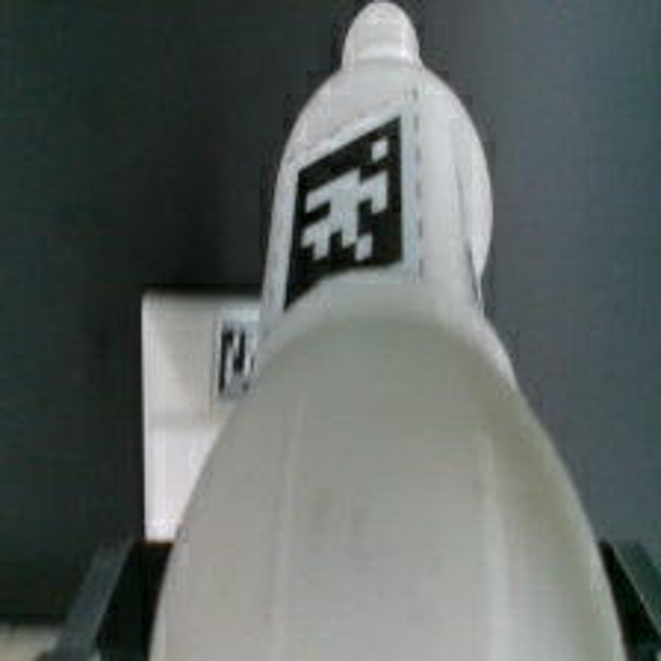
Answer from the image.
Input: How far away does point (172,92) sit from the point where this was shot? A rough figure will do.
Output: 8 in.
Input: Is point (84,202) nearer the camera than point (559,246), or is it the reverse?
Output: Point (84,202).
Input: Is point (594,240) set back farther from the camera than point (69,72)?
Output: Yes.
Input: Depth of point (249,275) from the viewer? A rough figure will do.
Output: 8 in.
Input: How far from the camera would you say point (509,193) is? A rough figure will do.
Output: 9 in.
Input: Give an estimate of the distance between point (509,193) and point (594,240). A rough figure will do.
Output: 2 in.
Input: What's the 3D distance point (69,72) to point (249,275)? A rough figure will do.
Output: 3 in.
